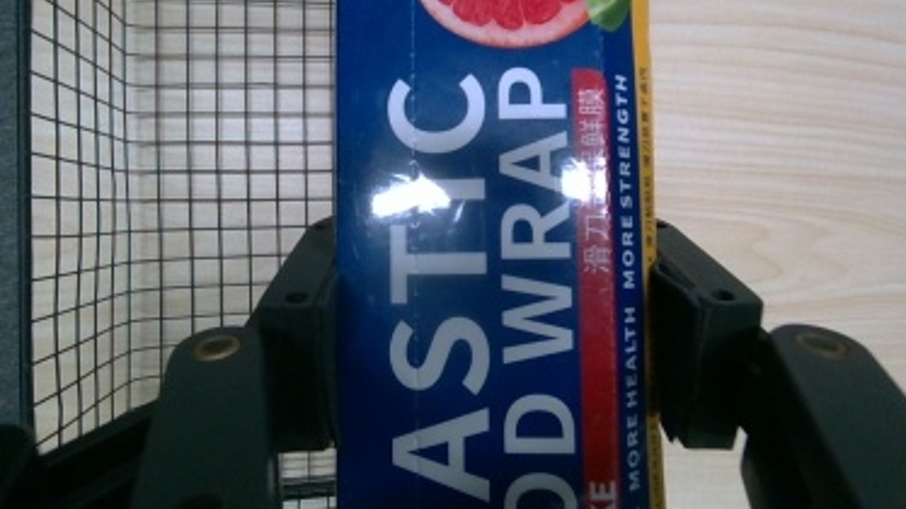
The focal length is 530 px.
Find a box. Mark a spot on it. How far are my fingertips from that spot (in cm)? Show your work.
Where the fingertips would meet: at (483, 248), depth ≈ 11.2 cm
Box: at (492, 229), depth ≈ 8.0 cm
Forward = object depth - fingertip depth = 8.0 - 11.2 = -3.2 cm
Right of the fingertips ≈ -0.2 cm
Down from the fingertips ≈ -0.5 cm
Distance = sqrt(forward^2 + right^2 + down^2) = sqrt((-3.2)^2 + (-0.2)^2 + (-0.5)^2) = 3.2 cm
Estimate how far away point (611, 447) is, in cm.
7.7
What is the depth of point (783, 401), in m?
0.061
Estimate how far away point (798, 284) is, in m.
0.285
